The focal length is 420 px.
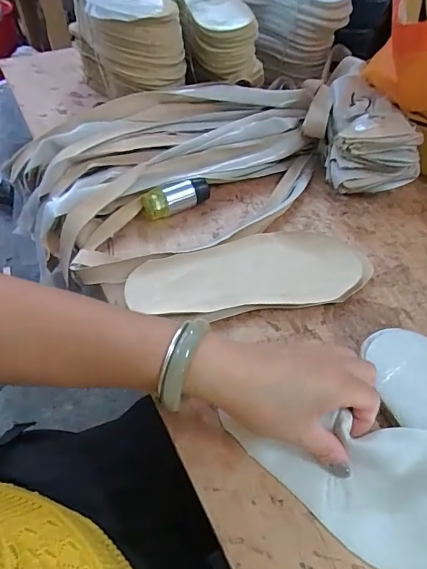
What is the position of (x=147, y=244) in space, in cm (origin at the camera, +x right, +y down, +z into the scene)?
(-7.5, -4.6, 48.2)

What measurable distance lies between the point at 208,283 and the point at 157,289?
52mm

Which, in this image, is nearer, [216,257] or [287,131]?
[216,257]

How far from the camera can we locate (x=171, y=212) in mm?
500

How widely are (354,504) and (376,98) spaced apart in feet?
1.518

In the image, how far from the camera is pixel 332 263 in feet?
1.448

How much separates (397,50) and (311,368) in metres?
0.328

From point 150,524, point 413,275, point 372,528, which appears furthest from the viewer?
point 413,275

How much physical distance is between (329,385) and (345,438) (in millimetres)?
57

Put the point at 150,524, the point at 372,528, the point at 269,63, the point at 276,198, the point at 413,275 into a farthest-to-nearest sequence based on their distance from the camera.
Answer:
the point at 269,63
the point at 276,198
the point at 413,275
the point at 150,524
the point at 372,528

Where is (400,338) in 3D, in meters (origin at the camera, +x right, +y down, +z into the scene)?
(0.169, 0.049, 0.374)

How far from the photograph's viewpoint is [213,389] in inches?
11.24

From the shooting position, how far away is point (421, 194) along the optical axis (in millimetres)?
549

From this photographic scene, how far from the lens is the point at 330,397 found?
0.925ft

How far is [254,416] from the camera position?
285mm

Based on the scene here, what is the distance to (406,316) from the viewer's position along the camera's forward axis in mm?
421

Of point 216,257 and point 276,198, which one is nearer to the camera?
point 216,257

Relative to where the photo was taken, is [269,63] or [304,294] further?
[269,63]

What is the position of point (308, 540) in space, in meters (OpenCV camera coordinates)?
(0.067, 0.181, 0.292)

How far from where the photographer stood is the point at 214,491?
1.024ft

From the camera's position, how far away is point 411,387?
0.349 meters

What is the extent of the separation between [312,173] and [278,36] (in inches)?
11.30

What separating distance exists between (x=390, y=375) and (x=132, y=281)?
0.258 meters
